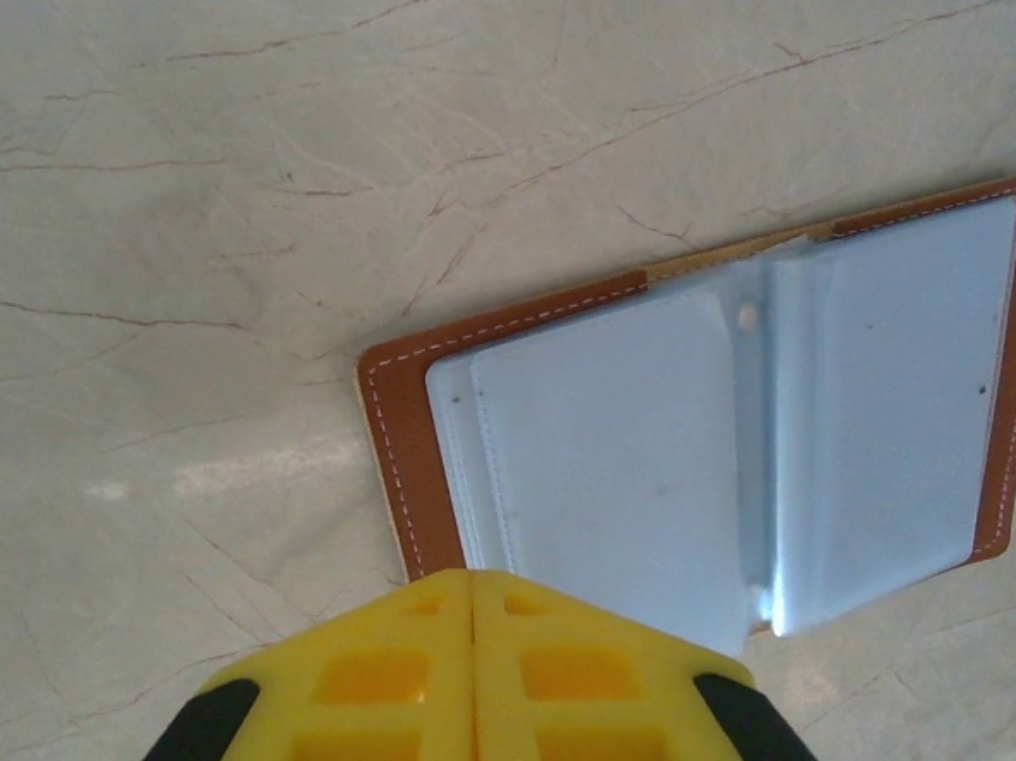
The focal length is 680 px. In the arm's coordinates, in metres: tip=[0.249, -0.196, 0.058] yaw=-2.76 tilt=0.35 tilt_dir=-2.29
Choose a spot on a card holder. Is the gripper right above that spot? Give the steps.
Card holder: at (708, 498)
Where the gripper would land: (411, 485)
Gap right in the image ≈ 0.062 m
Gap up in the image ≈ -0.011 m
Image right, in the arm's axes = (cos(yaw), sin(yaw)) = (cos(-2.76), sin(-2.76)) = (-0.928, -0.372)
Image up, in the arm's axes = (-sin(yaw), cos(yaw)) = (0.372, -0.928)
Move = gap right · image right + gap up · image up = 0.062 · (-0.928, -0.372) + (-0.011) · (0.372, -0.928) = (-0.062, -0.013) m
Goal = tip + move = (0.249, -0.196) + (-0.062, -0.013) = (0.187, -0.209) m
Distance to move = √((-0.062)² + (-0.013)²) = 0.063 m
Lined up (within 0.02 m)? 0.063 ≥ 0.02, so no
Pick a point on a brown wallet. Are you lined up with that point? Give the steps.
Brown wallet: at (395, 365)
Where the gripper would land: (411, 485)
Gap right in the image ≈ -0.001 m
Gap up in the image ≈ 0.023 m
Image right, in the arm's axes = (cos(yaw), sin(yaw)) = (cos(-2.76), sin(-2.76)) = (-0.928, -0.372)
Image up, in the arm's axes = (-sin(yaw), cos(yaw)) = (0.372, -0.928)
Move = gap right · image right + gap up · image up = -0.001 · (-0.928, -0.372) + 0.023 · (0.372, -0.928) = (0.009, -0.021) m
Goal = tip + move = (0.249, -0.196) + (0.009, -0.021) = (0.258, -0.217) m
Distance to move = √(0.009² + (-0.021)²) = 0.023 m
Lined up (within 0.02 m)? 0.023 ≥ 0.02, so no
